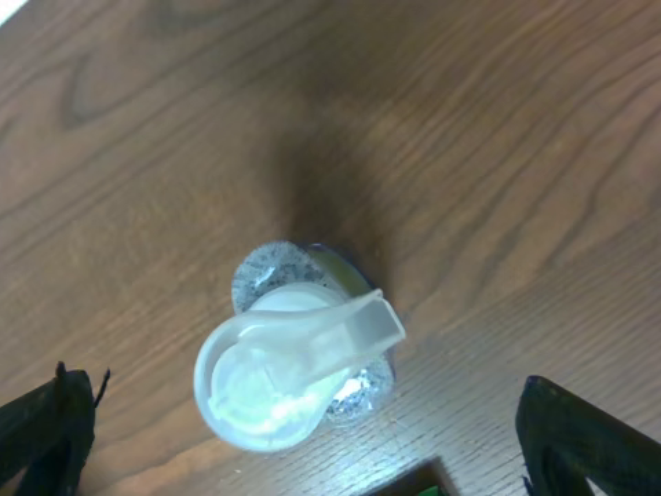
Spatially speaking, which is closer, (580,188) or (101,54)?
(580,188)

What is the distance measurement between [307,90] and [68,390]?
0.762 feet

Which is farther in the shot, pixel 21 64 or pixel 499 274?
pixel 21 64

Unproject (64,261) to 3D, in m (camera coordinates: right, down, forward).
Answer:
(-0.188, 0.009, 0.303)

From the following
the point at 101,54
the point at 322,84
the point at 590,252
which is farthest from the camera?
the point at 101,54

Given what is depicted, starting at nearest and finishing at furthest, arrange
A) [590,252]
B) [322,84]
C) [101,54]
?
1. [590,252]
2. [322,84]
3. [101,54]

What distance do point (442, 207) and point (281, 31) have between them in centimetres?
14.9

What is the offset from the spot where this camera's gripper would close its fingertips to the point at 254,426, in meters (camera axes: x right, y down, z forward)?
(-0.014, 0.011, 0.019)

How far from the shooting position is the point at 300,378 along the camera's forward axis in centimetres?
11.0

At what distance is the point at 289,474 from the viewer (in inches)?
10.95

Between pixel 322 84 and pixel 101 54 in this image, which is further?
pixel 101 54

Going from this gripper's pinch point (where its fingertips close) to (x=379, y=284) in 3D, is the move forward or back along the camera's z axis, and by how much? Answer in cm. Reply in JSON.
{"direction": "forward", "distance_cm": 17.4}

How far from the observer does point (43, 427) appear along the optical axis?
7.5 centimetres

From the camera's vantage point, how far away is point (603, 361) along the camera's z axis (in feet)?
0.822

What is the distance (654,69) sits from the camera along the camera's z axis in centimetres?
24.6

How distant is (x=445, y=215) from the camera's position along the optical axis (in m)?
0.263

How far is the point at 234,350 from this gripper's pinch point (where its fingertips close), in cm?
2.8

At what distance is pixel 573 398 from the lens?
0.273ft

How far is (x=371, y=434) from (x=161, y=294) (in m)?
0.160

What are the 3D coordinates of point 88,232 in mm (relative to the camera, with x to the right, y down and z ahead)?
(-168, -11, 300)

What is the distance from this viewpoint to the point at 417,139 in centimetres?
26.5

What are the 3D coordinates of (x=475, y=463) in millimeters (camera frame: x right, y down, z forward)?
(83, 124, 261)

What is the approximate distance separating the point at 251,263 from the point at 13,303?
24.1 centimetres

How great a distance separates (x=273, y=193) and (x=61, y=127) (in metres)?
0.164

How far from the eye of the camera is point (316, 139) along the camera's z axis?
0.275 metres

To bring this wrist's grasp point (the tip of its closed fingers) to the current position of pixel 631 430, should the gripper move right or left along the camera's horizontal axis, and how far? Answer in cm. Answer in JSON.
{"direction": "right", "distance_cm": 5.3}

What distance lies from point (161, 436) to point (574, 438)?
278 millimetres
